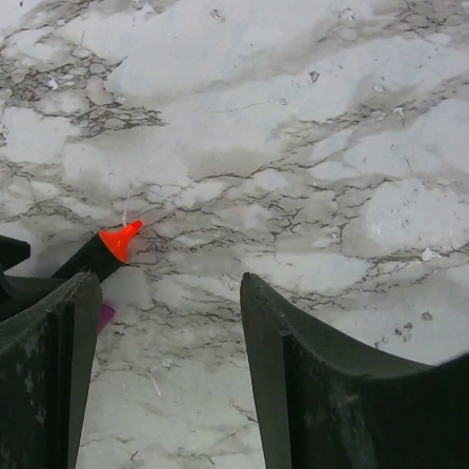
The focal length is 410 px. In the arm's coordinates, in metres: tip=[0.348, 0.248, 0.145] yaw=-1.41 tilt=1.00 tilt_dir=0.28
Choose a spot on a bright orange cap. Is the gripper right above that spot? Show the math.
Bright orange cap: at (116, 241)
Spot straight below the gripper: (213, 281)
Gap right in the picture ≈ -0.061 m
Gap up in the picture ≈ 0.028 m
Picture right, in the arm's axes = (cos(yaw), sin(yaw)) = (cos(-1.41), sin(-1.41)) = (0.160, -0.987)
Picture up, in the arm's axes = (-sin(yaw), cos(yaw)) = (0.987, 0.160)
Move = gap right × picture right + gap up × picture up = -0.061 × (0.160, -0.987) + 0.028 × (0.987, 0.160) = (0.018, 0.065) m
Target = tip + move = (0.348, 0.248) + (0.018, 0.065) = (0.366, 0.313) m
Distance to move = √(0.018² + 0.065²) = 0.067 m
Lined up (within 0.02 m)? 0.067 ≥ 0.02, so no
